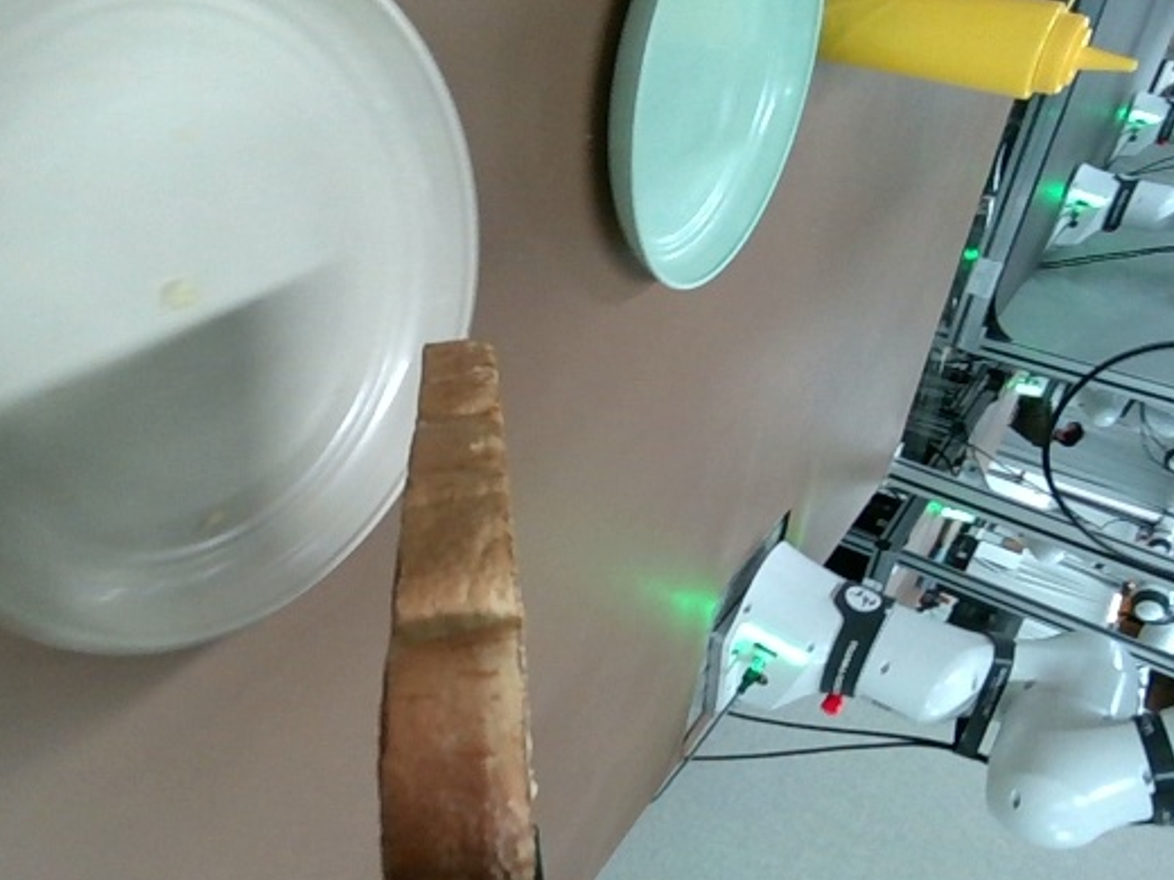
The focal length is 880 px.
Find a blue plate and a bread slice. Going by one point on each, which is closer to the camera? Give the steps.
Blue plate: pixel (714, 64), depth ≈ 44.6 cm
Bread slice: pixel (459, 836), depth ≈ 10.4 cm
Depths: 10.4 < 44.6
Closer: bread slice
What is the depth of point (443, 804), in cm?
10.5
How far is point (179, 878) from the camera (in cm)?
35.6
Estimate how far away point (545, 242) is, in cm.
39.7
